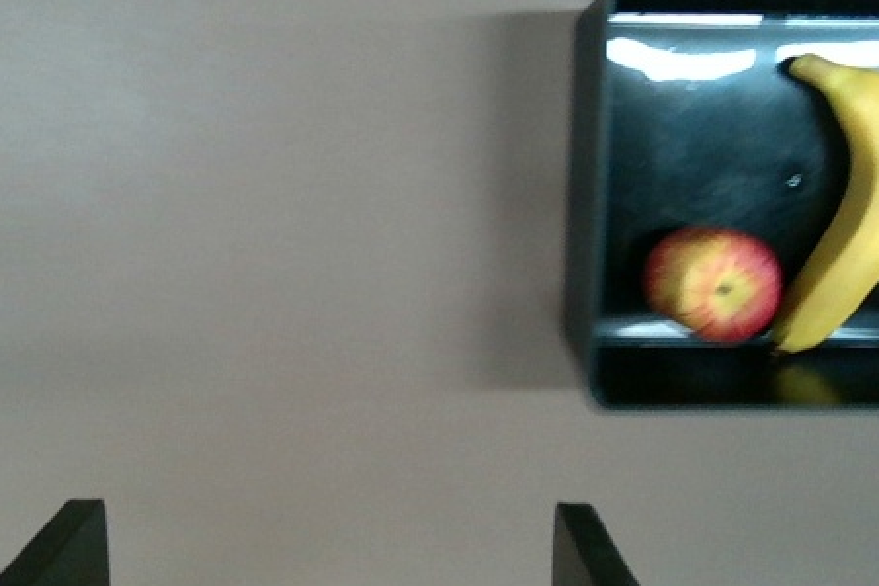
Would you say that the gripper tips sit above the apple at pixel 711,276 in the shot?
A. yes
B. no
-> B.
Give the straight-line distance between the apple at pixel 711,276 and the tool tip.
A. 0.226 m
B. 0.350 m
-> B.
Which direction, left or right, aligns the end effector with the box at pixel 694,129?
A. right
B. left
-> A.
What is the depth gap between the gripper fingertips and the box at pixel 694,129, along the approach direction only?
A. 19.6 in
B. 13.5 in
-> B.
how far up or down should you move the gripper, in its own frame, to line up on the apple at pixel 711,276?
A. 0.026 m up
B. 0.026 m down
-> A.
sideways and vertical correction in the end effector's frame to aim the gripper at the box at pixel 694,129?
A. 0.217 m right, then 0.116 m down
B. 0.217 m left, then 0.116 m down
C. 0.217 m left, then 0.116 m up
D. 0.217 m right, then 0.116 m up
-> D.
